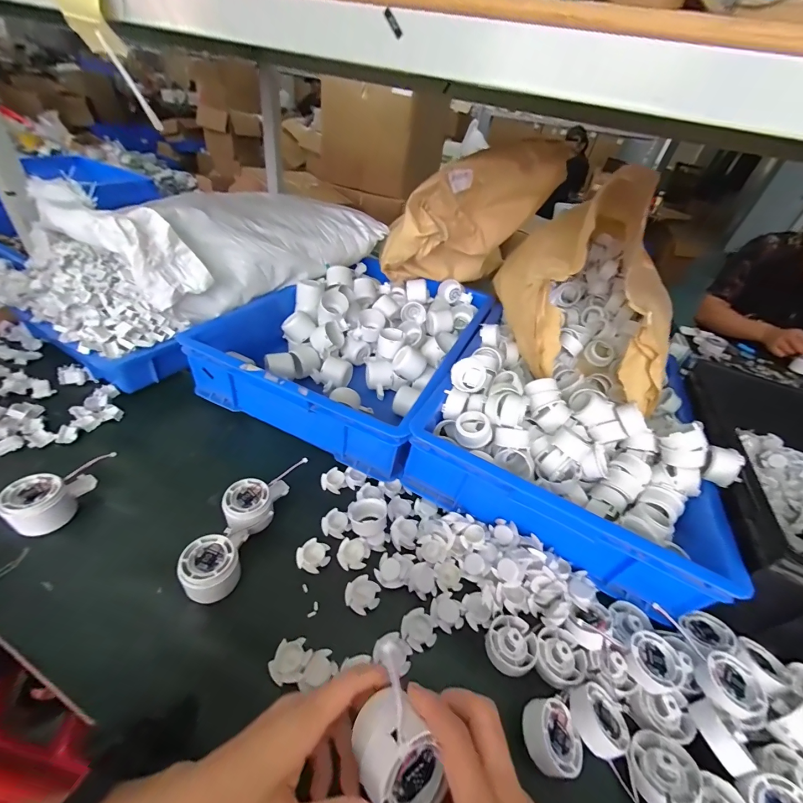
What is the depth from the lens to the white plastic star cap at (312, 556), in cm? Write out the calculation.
Edges: (314, 537), (314, 574)
Physical size across the view: about 4.8 cm
Size in the image = 574 - 537 = 37 px
Focal length: about 350 px
Distance from the camera = focal length * physical size / size in the image = 350 * 4.8 / 37 = 45.4 cm
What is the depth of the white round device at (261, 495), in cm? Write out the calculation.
Edges: (225, 490), (307, 462)
Physical size across the view: about 11.9 cm
Size in the image = sqrt((307 - 225)^2 + (490 - 462)^2) = 87 px
Distance from the camera = focal length * physical size / size in the image = 350 * 11.9 / 87 = 47.9 cm
